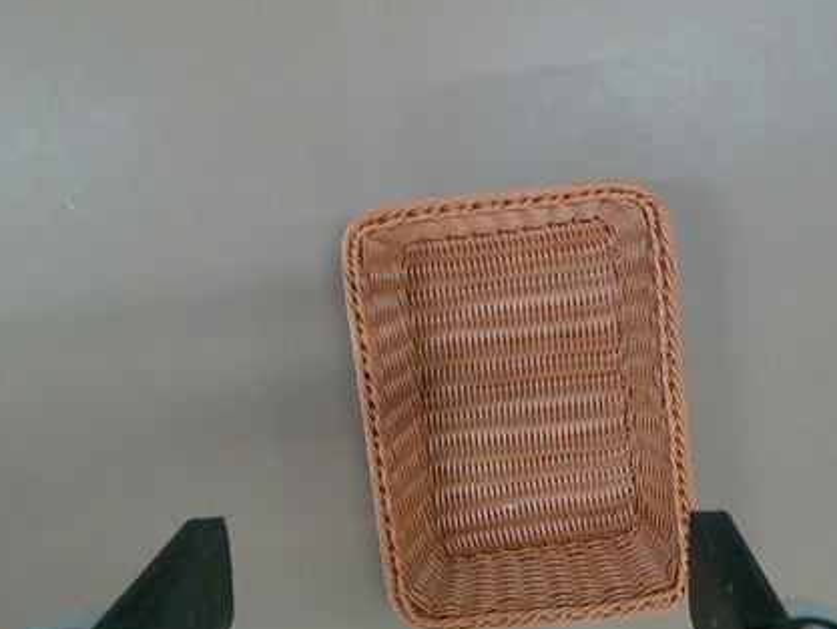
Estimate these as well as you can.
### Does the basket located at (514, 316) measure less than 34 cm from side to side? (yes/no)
Yes

